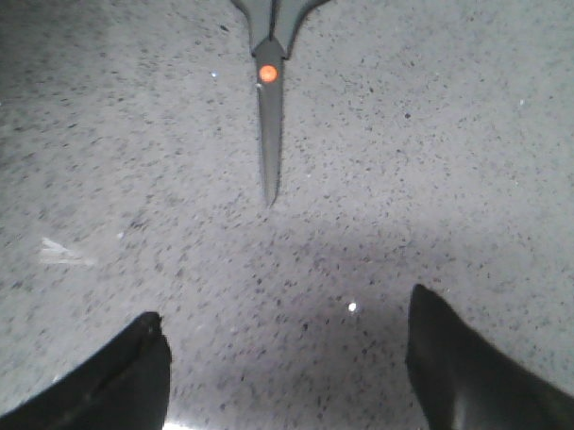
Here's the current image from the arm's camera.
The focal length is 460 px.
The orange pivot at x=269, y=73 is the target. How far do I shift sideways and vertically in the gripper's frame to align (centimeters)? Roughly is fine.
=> left by 1 centimeter / up by 5 centimeters
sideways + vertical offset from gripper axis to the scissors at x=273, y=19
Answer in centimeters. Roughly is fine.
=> left by 1 centimeter, up by 8 centimeters
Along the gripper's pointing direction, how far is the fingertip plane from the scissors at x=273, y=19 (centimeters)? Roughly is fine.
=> roughly 21 centimeters
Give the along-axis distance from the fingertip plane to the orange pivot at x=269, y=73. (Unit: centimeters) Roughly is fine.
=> roughly 19 centimeters
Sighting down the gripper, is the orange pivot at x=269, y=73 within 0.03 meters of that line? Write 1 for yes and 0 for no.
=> 0
